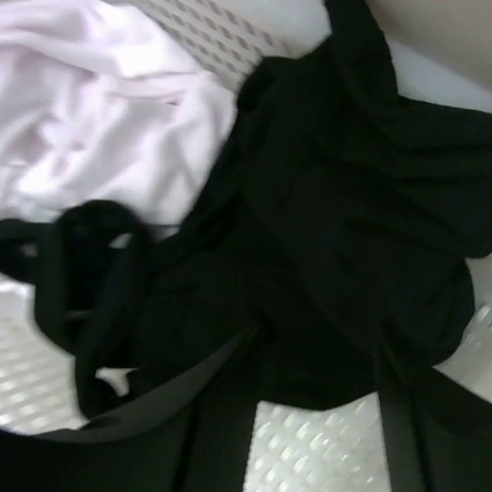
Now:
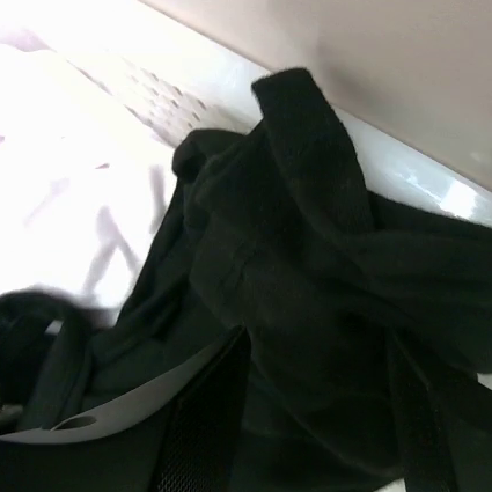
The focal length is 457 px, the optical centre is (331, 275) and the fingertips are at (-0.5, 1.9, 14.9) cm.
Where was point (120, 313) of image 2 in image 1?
[180, 226]
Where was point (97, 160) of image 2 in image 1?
[168, 97]
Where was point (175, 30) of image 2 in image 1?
out of view
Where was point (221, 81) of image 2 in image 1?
[287, 15]
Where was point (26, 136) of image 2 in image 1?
[112, 75]
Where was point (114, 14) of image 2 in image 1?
out of view
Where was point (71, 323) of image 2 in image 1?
[134, 238]
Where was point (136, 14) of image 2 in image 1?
out of view
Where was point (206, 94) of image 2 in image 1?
[273, 27]
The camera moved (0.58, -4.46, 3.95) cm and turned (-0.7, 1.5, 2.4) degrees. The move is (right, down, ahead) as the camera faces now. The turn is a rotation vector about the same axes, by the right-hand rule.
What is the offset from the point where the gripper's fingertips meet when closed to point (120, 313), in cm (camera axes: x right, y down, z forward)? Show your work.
In image 1: (180, 226)
Lens distortion: small
With the camera's turn undone = (180, 226) rotated by (0.7, -1.5, -2.4) degrees = (164, 227)
Shift in y = 227 − 313 = -86 px
Pixels from centre = 227 − 275 = -48 px
Depth = (focal length × move down − pixels from centre × move ahead) / shift = (457 × (-4.46) − (-48) × 3.95) / (-86) = (-2038.22 − (-189.6)) / (-86) = -1848.62 / (-86) = 21.5 cm
Right of the camera = (x − centre x) × depth / focal length = (120 − 331) × 21.5 / 457 = -9.9 cm
Down from the camera = (y − centre y) × depth / focal length = (313 − 275) × 21.5 / 457 = 1.8 cm
From the fingertips = (right, down, depth) − fingertips = (-9.9, 1.8, 21.5) − (-0.5, 1.9, 14.9) = (-9.4, -0.1, 6.6) cm
Between the fingers? no
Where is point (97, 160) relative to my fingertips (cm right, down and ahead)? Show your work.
In image 1: (168, 97)
Lens distortion: small
With the camera's turn undone = (168, 97) rotated by (0.7, -1.5, -2.4) degrees = (146, 96)
Shift in y = 96 − 160 = -64 px
Pixels from centre = 96 − 275 = -179 px
Depth = (focal length × move down − pixels from centre × move ahead) / shift = (457 × (-4.46) − (-179) × 3.95) / (-64) = (-2038.22 − (-707.05)) / (-64) = -1331.17 / (-64) = 20.8 cm
Right of the camera ≈ -10.8 cm
Down from the camera ≈ -5.3 cm
From the fingertips = (right, down, depth) − fingertips = (-10.8, -5.3, 20.8) − (-0.5, 1.9, 14.9) = (-10.3, -7.2, 5.9) cm
Between the fingers? no
